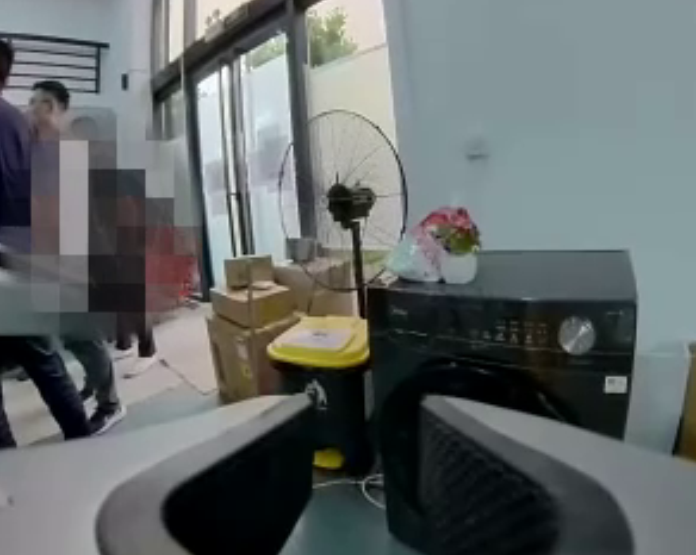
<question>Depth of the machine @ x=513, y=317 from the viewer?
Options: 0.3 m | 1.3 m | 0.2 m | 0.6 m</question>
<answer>0.6 m</answer>
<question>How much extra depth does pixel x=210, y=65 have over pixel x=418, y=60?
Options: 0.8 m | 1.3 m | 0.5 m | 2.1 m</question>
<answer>1.3 m</answer>
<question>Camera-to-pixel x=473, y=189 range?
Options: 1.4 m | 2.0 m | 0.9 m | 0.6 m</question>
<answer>1.4 m</answer>
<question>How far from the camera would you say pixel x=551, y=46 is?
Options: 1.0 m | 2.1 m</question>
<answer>1.0 m</answer>
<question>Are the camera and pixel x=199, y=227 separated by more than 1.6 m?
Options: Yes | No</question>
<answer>Yes</answer>
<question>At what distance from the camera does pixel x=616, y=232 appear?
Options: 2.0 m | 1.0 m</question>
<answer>1.0 m</answer>
